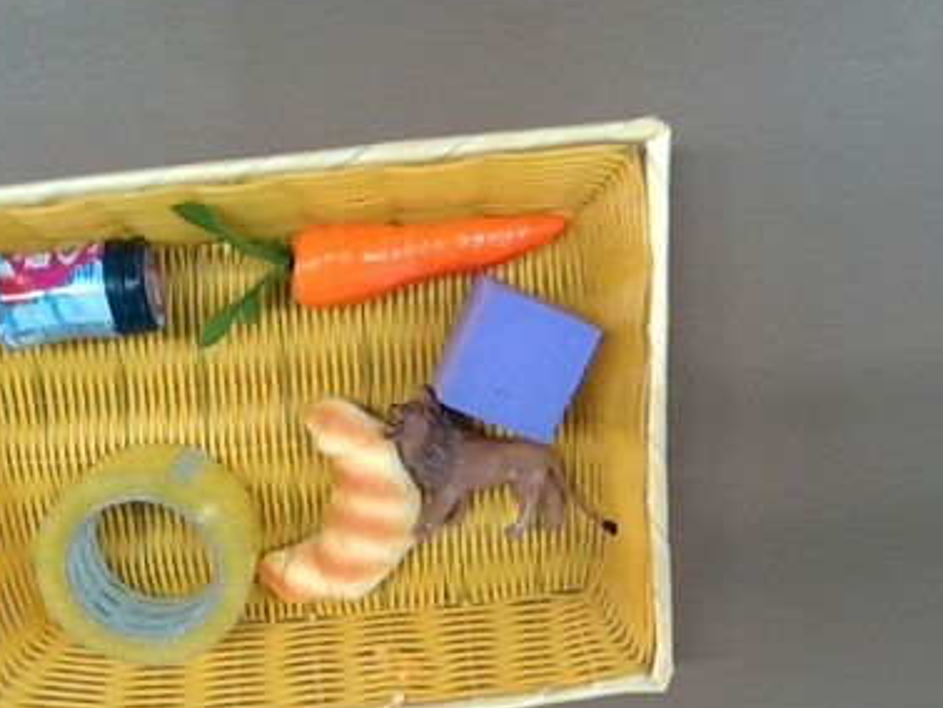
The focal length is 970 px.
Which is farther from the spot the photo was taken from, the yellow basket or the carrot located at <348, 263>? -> yellow basket
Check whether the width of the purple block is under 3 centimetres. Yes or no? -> No.
